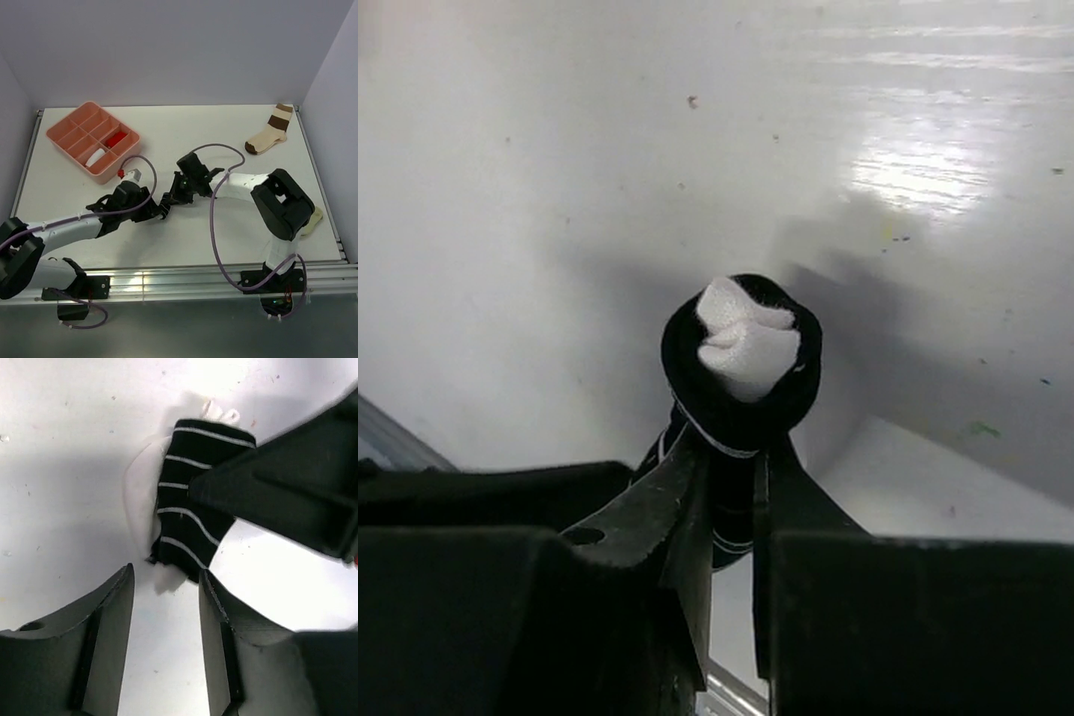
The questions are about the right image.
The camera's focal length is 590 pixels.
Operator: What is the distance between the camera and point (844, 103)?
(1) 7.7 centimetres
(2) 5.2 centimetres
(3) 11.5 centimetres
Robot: 3
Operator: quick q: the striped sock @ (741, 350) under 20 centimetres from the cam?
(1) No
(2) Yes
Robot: 2
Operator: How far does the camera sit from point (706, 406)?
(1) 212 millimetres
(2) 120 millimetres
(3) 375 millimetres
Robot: 2
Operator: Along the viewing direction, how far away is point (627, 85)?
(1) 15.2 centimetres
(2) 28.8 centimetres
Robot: 1
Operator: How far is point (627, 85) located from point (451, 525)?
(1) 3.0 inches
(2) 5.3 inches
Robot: 2
